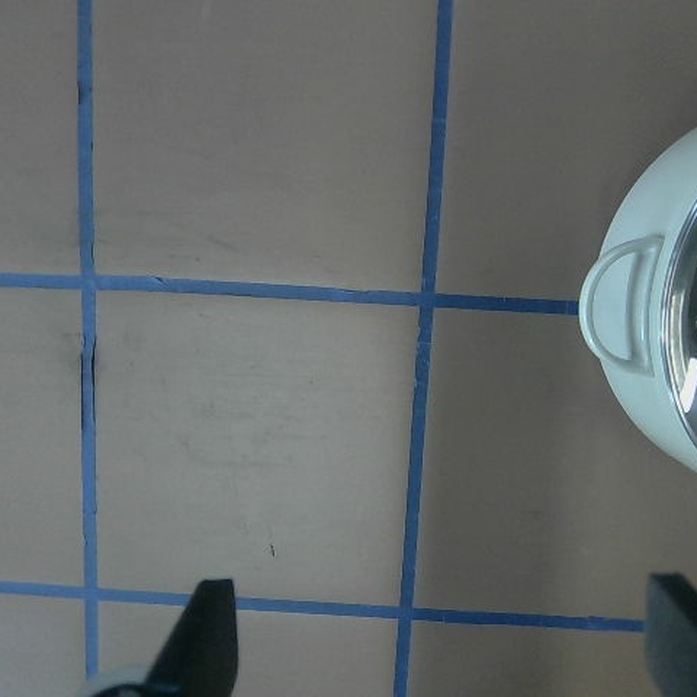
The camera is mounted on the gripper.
L/R of the pot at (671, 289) w.r.t. gripper ... right
end effector approach distance the pot (mm) ... 179
Up/down to aim the jaws at the pot (camera frame) ... up
